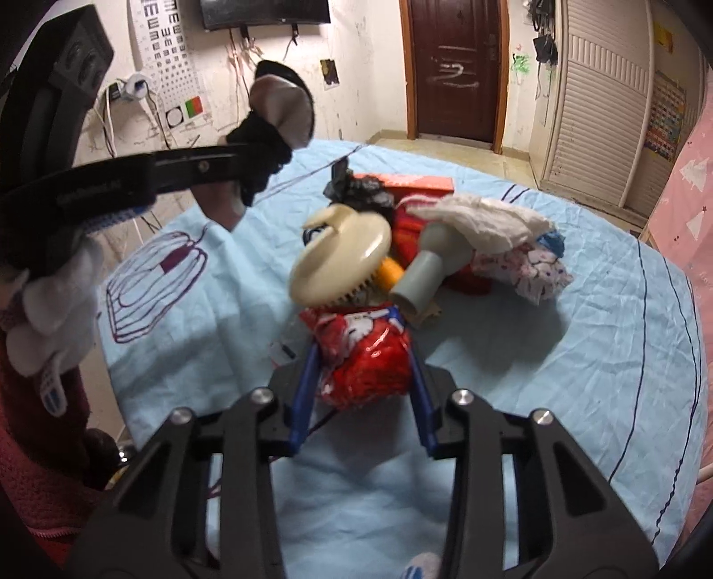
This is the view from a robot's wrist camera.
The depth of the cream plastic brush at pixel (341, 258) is 13 cm.
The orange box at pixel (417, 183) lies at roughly 22 cm from the camera.
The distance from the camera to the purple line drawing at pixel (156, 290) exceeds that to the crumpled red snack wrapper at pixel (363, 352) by 10 cm.
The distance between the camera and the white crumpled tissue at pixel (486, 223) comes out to 12 cm.
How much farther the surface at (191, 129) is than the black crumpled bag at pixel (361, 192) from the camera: 57 cm.
